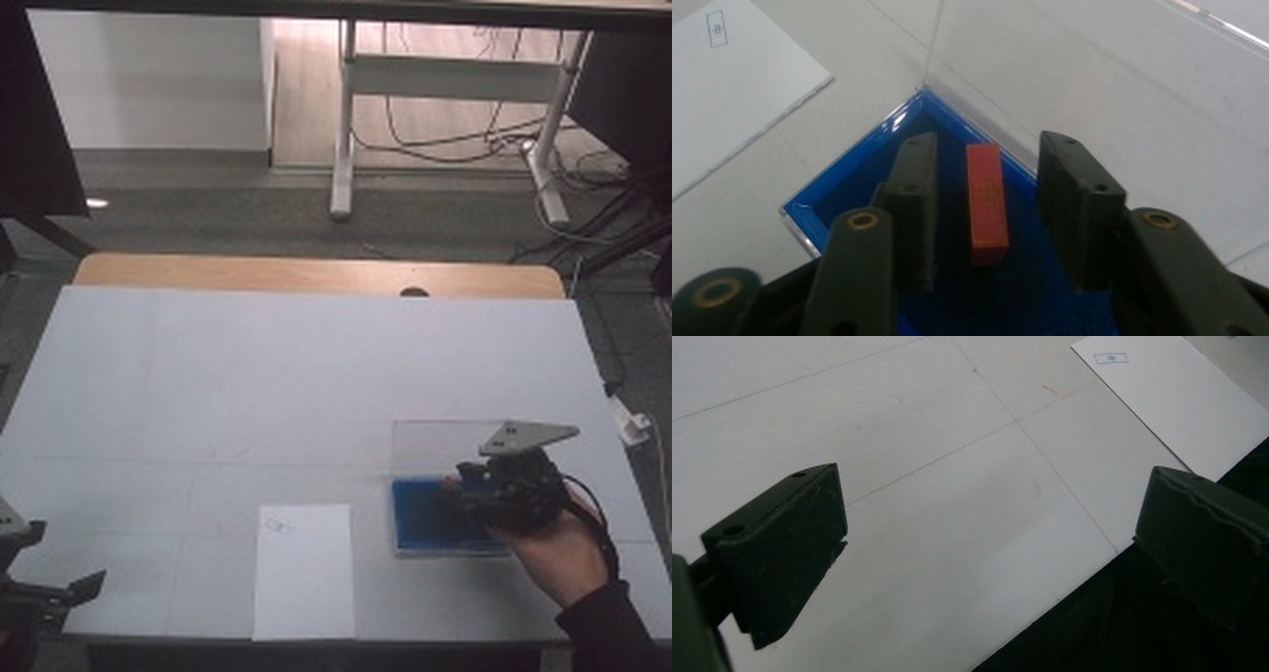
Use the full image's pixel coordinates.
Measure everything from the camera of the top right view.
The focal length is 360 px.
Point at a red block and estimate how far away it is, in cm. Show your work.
Pixel: (986, 201)
Edge pixels: (969, 205), (1005, 202)
Size in pixels = sqrt((1005 - 969)^2 + (205 - 202)^2) = 36 px
Actual size: about 1.0 cm
Distance from the camera = focal length * actual size / size in pixels = 360 * 1.0 / 36 = 10.0 cm
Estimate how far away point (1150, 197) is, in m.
0.16
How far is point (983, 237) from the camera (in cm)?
11.1
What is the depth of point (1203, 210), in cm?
15.9
